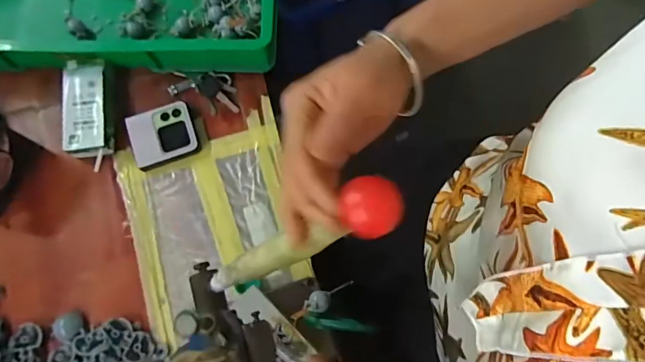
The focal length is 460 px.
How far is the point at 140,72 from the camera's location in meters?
0.674

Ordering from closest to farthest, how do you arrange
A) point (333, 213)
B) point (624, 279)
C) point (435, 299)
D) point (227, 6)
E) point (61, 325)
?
1. point (624, 279)
2. point (333, 213)
3. point (435, 299)
4. point (61, 325)
5. point (227, 6)

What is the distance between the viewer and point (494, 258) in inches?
12.89

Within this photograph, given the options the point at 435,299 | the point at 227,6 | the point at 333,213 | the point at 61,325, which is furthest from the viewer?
the point at 227,6

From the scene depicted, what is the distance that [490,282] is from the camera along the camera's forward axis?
0.296 metres

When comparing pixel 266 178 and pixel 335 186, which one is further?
pixel 266 178

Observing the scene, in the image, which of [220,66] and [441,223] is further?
[220,66]

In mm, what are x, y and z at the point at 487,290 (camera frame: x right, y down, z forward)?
(108, 71, 298)

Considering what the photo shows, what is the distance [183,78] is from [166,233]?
230 millimetres

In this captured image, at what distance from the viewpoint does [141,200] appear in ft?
2.093

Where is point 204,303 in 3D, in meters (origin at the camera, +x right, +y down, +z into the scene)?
(-0.104, 0.108, 0.403)

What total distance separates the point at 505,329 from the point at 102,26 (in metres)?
0.714

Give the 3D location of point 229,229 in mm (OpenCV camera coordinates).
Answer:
(-126, 65, 618)

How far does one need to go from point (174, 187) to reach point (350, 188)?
43.8cm

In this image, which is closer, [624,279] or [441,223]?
[624,279]

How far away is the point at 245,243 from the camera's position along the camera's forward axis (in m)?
0.613

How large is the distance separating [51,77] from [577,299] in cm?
78.8

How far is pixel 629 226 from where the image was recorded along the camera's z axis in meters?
0.198

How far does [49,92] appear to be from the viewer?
72.2cm

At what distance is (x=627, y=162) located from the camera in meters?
0.203

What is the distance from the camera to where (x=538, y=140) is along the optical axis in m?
0.251

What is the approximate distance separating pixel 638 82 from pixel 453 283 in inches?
9.92

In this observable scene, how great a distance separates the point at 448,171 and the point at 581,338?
68.6 centimetres
